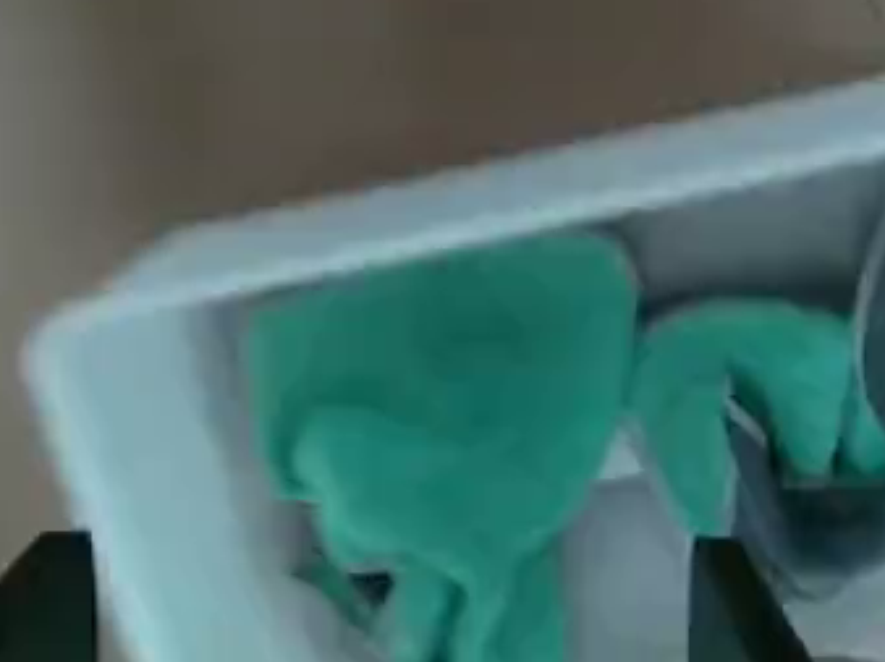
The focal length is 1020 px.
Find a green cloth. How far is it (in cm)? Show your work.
Pixel: (781, 357)
Endpoints: (641, 440), (858, 370)
Span in pixels = √((858 − 641)² + (440 − 370)²) = 228 px
Real span ≈ 7.5 cm
Distance from the camera = focal length × real span / span in pixels = 1020 × 7.5 / 228 = 33.6 cm
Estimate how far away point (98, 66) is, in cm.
31.7
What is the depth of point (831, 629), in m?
0.40
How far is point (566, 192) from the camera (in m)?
0.27
